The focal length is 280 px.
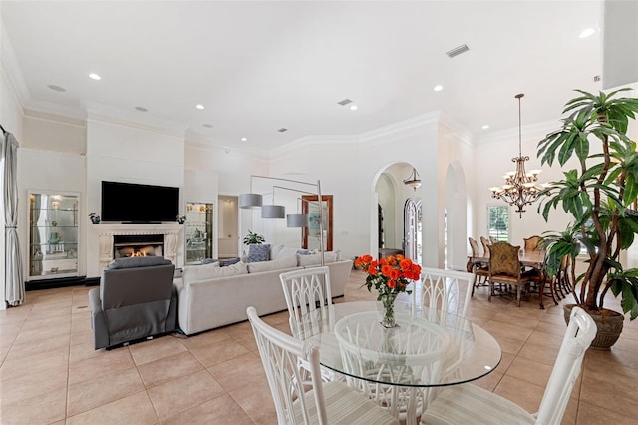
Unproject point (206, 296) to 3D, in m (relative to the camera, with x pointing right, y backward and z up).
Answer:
(-1.36, -3.40, -1.02)

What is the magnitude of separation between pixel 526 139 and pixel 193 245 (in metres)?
9.21

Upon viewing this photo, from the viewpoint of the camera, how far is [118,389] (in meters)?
2.38

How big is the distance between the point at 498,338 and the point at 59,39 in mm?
6891

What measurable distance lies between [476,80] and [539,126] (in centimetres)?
358

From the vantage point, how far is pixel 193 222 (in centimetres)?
762

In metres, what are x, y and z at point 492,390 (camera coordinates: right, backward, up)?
(1.48, -2.40, -1.52)

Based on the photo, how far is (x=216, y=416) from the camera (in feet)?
6.81

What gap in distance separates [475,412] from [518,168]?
19.9ft

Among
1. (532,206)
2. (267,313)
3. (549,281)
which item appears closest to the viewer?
(267,313)

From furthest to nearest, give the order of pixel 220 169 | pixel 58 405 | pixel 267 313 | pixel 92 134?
pixel 220 169 > pixel 92 134 > pixel 267 313 > pixel 58 405

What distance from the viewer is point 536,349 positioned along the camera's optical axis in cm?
312

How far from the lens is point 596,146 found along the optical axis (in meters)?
6.38

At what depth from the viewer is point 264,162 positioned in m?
9.73

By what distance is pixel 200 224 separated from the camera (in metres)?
7.77

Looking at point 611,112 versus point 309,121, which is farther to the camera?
point 309,121

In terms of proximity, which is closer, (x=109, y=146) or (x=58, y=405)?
(x=58, y=405)

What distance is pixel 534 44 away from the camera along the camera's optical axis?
12.5ft

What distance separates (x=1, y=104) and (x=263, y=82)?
154 inches

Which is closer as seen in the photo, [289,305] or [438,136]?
[289,305]

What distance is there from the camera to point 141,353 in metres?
3.02

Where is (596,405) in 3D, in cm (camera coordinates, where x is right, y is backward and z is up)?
(218, -221, -151)

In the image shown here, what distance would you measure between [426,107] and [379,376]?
5.74 m
